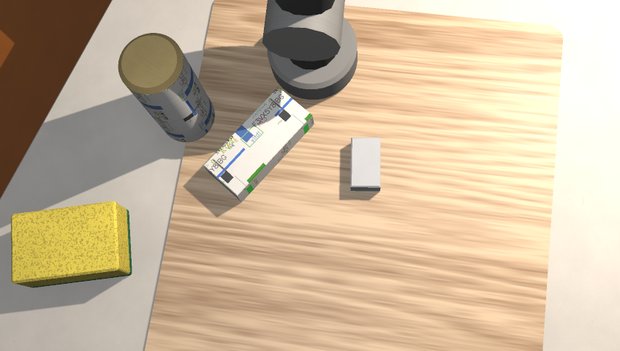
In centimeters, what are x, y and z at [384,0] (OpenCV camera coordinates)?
(7.5, -17.5, 72.0)

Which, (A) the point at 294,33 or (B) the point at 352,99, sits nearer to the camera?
(A) the point at 294,33

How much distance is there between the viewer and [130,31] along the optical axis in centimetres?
73.1

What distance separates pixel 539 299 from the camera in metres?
0.632

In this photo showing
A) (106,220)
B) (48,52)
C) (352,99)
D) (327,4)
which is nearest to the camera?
(327,4)

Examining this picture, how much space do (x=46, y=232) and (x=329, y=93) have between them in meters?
0.287

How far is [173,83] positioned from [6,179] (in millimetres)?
723

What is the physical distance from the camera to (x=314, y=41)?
58.1 cm

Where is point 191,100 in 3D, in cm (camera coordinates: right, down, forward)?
(-10.1, -6.4, 61.6)

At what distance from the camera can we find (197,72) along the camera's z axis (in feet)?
2.344

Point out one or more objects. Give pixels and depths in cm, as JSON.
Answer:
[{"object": "block", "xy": [365, 164], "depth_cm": 65.7}, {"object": "box", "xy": [259, 144], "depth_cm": 65.8}, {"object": "sponge", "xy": [70, 244], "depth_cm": 63.7}, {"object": "can", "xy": [167, 86], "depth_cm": 56.7}]

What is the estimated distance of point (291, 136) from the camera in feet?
2.160

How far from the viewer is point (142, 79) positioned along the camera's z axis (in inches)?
22.30

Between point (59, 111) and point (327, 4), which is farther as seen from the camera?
point (59, 111)

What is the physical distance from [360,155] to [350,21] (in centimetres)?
14.5

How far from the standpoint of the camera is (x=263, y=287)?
0.652m

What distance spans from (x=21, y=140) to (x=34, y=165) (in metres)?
0.512

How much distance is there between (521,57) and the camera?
0.690 meters
